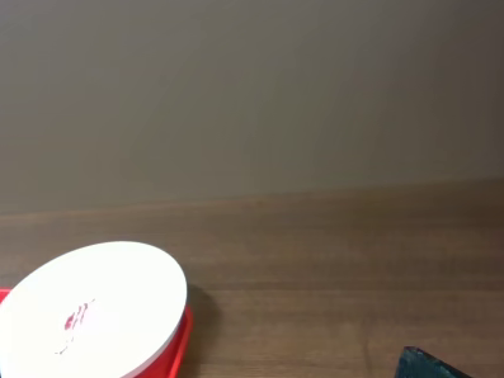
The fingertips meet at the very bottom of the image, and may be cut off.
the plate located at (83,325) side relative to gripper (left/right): left
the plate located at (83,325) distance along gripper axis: 9 inches
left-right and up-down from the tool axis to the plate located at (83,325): left: 4 inches, down: 7 inches
